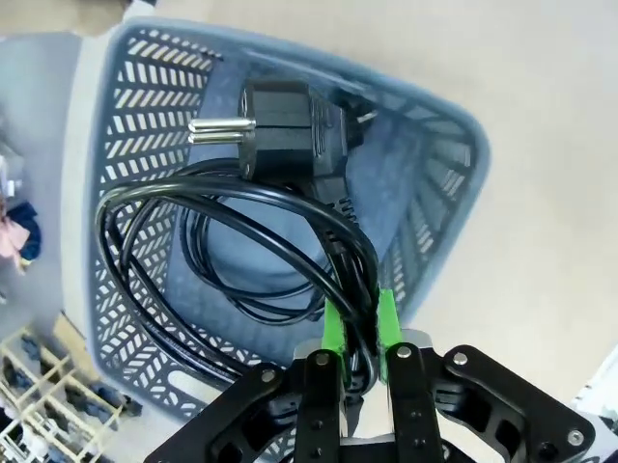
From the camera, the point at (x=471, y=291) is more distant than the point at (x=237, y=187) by 7.1 inches.
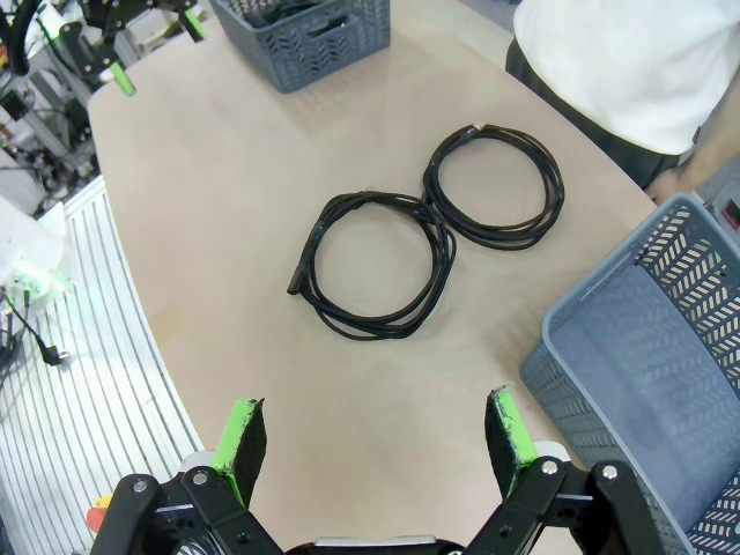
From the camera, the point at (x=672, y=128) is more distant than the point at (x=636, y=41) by 2.4 inches.
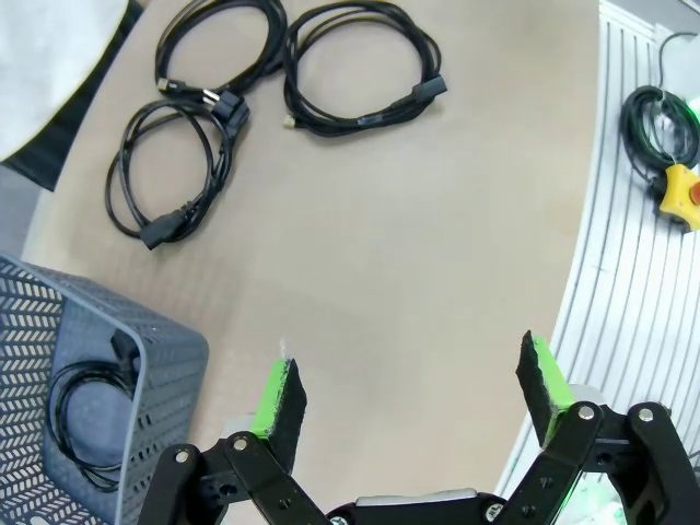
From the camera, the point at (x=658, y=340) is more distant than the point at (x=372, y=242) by 3.5 inches.
